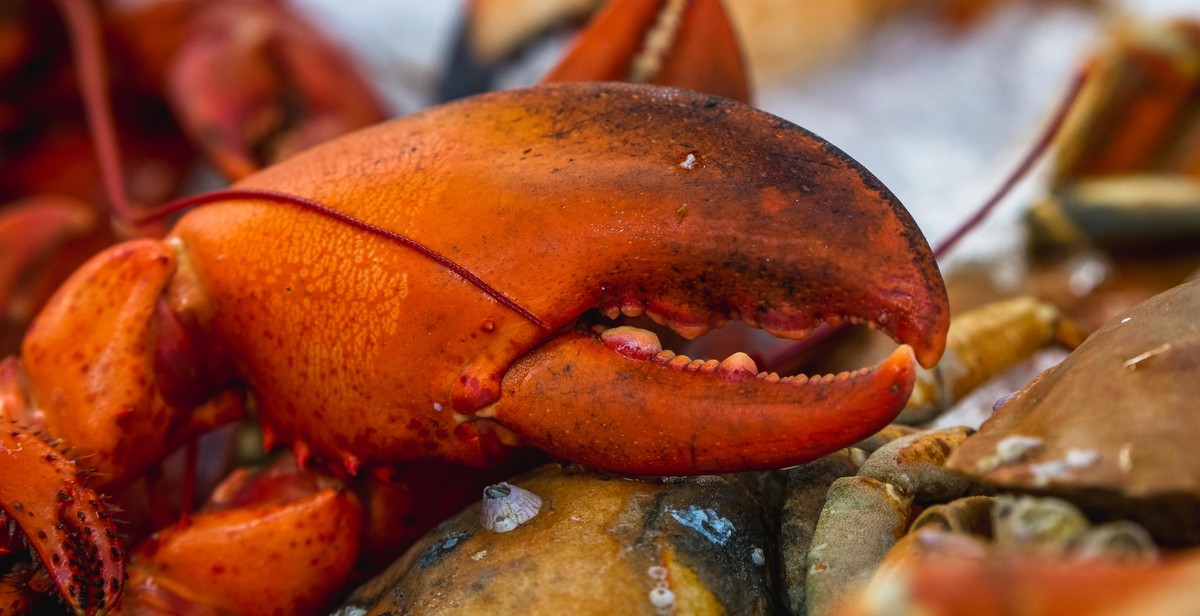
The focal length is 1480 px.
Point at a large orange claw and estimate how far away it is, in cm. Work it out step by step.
Location: (552, 264)
Endpoints: (204, 282), (930, 258)
Span in the image = sqrt((930 - 204)**2 + (282 - 258)**2) = 726 px
Physical span ~ 12.6 cm
Depth = focal length * physical span / span in the image = 1480 * 12.6 / 726 = 25.7 cm
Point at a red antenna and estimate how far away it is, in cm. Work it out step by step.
Location: (964, 228)
Endpoints: (767, 370), (1086, 82)
Span in the image = sqrt((1086 - 767)**2 + (370 - 82)**2) = 430 px
Physical span ~ 10.0 cm
Depth = focal length * physical span / span in the image = 1480 * 10.0 / 430 = 34.4 cm
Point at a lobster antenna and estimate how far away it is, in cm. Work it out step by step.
Location: (346, 221)
Endpoints: (137, 217), (547, 326)
Span in the image = sqrt((547 - 137)**2 + (326 - 217)**2) = 424 px
Physical span ~ 7.8 cm
Depth = focal length * physical span / span in the image = 1480 * 7.8 / 424 = 27.2 cm
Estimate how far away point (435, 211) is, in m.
0.263
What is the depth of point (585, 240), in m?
0.252
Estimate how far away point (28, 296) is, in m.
0.415
